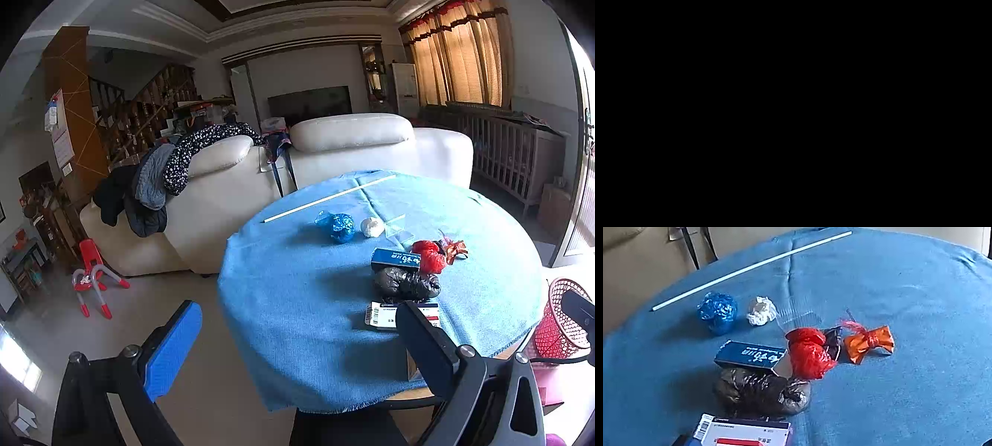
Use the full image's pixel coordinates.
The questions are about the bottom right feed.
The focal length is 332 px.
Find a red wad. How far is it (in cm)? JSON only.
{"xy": [811, 352], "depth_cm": 41.6}
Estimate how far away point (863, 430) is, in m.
0.36
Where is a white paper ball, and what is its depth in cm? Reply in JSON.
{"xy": [762, 311], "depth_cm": 55.1}
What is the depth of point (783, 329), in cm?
55.0
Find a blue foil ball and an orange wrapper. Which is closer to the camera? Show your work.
Blue foil ball: pixel (718, 311), depth ≈ 53.6 cm
Orange wrapper: pixel (869, 345), depth ≈ 45.9 cm
Comparison: 45.9 < 53.6
Closer: orange wrapper
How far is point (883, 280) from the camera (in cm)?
65.2
